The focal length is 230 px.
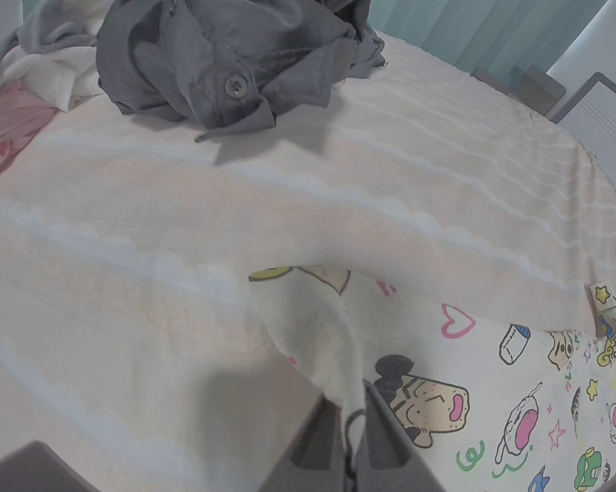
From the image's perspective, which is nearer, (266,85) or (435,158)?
(266,85)

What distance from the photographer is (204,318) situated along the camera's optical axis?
0.305 feet

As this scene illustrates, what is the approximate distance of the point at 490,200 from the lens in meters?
0.182

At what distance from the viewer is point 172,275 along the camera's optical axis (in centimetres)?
10.1

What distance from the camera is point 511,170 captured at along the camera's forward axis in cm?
24.3

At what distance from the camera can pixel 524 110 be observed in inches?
19.82

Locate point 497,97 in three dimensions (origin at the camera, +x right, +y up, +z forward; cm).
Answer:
(63.2, 54.9, 54.3)

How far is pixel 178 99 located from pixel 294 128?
8.7 cm

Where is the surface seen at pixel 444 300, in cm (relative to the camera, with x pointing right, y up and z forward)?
(7.9, -3.1, 11.5)

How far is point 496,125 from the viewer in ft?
1.132

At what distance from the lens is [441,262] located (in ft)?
0.424

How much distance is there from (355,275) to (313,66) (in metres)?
0.115

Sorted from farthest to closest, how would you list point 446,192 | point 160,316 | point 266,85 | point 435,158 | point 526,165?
point 526,165, point 435,158, point 446,192, point 266,85, point 160,316

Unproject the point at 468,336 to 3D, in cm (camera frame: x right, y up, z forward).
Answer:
(8.6, -4.9, 9.8)

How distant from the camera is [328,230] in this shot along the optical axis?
0.127 meters

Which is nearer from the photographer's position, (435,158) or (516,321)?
(516,321)

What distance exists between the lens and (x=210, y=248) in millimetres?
111

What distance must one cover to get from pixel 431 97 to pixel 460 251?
313 millimetres

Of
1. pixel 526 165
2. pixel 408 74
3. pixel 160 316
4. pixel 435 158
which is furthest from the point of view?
pixel 408 74

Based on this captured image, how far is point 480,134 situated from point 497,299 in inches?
11.94

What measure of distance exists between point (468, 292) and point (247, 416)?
14.2 centimetres

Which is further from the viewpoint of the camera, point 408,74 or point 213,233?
point 408,74
